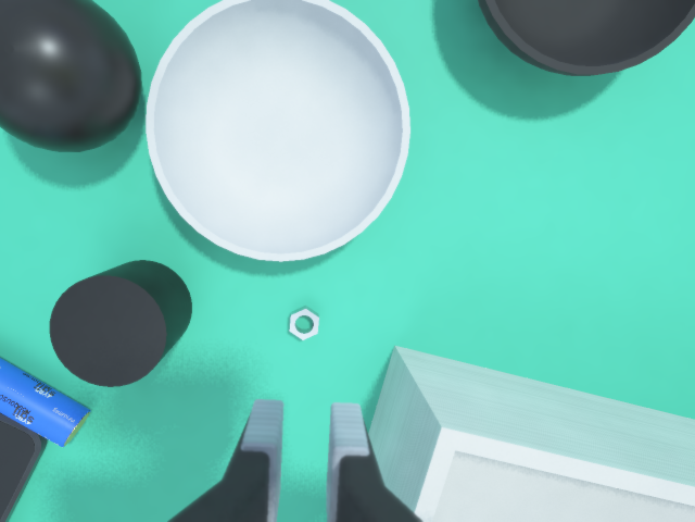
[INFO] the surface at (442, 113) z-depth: 20.5 cm
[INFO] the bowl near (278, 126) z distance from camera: 19.6 cm
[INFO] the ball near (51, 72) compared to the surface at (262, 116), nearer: The ball near (51, 72)
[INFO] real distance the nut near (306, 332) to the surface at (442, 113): 11.5 cm
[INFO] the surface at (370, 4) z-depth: 19.6 cm
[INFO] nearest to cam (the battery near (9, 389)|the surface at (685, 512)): The battery near (9, 389)
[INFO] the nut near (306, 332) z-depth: 20.9 cm
